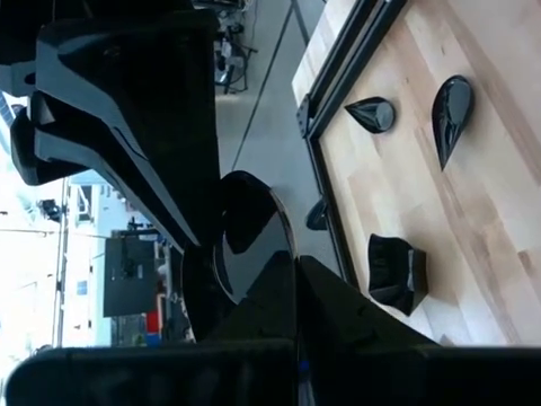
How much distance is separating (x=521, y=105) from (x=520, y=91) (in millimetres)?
12

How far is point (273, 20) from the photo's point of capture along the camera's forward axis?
10.871ft

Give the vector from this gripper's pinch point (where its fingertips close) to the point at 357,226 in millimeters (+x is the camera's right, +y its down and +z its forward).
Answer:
(128, 16, 464)

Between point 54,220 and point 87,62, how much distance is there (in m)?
4.93

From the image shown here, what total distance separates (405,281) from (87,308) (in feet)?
14.95

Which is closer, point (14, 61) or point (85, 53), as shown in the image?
point (85, 53)

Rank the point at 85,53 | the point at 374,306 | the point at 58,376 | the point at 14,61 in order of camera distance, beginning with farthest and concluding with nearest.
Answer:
the point at 14,61
the point at 85,53
the point at 374,306
the point at 58,376

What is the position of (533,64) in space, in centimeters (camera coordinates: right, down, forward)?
(22.2, -11.6, 30.8)

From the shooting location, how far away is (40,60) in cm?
10.2

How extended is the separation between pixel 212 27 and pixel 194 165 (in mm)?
48

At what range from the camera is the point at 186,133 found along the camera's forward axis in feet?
0.42

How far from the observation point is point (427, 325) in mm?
435

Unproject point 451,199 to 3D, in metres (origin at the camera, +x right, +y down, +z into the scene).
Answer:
(0.196, -0.004, 0.396)

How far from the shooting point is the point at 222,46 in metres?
4.11

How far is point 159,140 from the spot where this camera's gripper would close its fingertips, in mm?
63

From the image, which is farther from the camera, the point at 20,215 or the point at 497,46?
the point at 20,215

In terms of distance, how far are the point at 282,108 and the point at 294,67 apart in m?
0.40

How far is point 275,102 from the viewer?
3.32 m

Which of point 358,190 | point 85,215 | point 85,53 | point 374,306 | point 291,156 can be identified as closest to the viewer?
point 374,306

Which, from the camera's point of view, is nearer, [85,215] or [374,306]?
[374,306]

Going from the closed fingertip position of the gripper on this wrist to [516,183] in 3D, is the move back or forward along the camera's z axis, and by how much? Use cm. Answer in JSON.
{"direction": "forward", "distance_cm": 21.6}

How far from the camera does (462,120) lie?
0.37 meters

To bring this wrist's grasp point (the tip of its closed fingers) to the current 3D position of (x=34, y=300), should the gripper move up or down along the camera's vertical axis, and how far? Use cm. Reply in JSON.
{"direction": "down", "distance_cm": 106.5}

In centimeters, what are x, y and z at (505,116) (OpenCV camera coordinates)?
(21.5, -7.9, 33.4)

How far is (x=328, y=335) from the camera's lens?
0.07 m

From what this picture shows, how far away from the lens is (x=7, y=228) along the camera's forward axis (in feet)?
13.09

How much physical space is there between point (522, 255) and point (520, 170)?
7.5cm
